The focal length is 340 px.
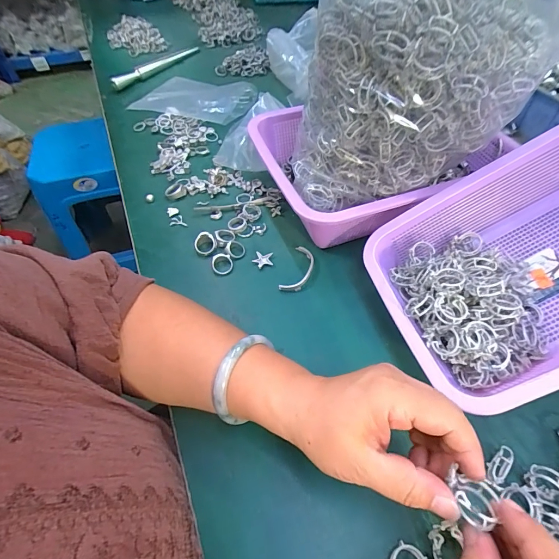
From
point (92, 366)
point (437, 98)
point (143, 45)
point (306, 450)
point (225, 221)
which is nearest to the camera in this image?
point (306, 450)

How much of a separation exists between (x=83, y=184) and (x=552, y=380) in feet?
3.430

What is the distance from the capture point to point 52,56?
2038mm

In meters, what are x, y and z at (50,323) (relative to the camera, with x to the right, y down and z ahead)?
(-0.141, 0.027, 0.222)

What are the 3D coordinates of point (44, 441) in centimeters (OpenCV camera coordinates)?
(-11.1, 7.6, 17.1)

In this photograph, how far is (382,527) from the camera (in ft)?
0.825

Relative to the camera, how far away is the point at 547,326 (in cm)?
29.6

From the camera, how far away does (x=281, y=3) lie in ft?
2.947

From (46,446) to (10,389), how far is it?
0.033 m

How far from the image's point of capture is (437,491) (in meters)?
0.180

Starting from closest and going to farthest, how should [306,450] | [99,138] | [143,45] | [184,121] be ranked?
[306,450]
[184,121]
[143,45]
[99,138]

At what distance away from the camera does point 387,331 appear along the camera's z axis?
352 mm

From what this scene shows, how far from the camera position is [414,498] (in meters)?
0.181

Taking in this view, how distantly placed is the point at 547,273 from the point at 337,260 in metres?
0.210

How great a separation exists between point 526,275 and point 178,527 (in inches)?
13.88

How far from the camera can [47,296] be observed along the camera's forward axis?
0.743ft

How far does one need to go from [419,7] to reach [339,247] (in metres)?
0.240

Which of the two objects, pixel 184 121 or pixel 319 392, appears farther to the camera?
pixel 184 121

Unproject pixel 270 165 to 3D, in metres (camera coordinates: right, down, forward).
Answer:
(-0.010, -0.130, 0.389)

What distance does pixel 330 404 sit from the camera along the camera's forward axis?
0.681ft

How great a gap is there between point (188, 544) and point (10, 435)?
4.62 inches

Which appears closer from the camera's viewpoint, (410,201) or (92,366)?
(92,366)

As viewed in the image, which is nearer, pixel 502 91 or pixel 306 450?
pixel 306 450
